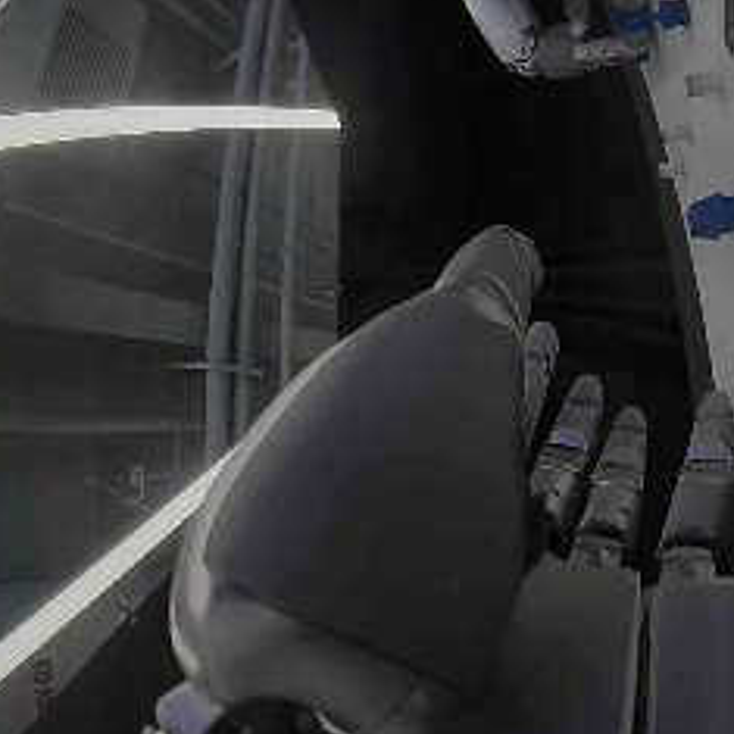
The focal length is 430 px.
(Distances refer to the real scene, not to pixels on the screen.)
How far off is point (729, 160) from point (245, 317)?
229.2 cm

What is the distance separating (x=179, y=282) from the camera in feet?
7.77

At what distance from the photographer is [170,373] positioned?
2.32 m

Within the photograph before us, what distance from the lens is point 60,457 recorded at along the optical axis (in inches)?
77.68

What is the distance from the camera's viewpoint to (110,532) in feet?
7.15

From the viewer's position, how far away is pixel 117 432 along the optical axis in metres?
2.17

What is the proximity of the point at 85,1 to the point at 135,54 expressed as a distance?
402mm

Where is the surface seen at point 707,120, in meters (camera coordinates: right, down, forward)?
(0.145, -0.079, 0.131)

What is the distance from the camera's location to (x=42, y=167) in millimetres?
1708

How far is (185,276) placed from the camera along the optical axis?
240.0 cm

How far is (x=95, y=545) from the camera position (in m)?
2.12

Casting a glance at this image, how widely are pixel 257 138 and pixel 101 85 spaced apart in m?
0.95

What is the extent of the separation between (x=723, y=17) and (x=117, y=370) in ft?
8.10

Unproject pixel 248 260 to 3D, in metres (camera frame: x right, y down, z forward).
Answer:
(-0.652, -0.447, 2.269)

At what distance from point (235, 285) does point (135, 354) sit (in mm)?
630

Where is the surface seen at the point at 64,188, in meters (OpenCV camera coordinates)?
(-1.562, -0.647, 1.813)

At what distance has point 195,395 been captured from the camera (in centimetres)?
244.4
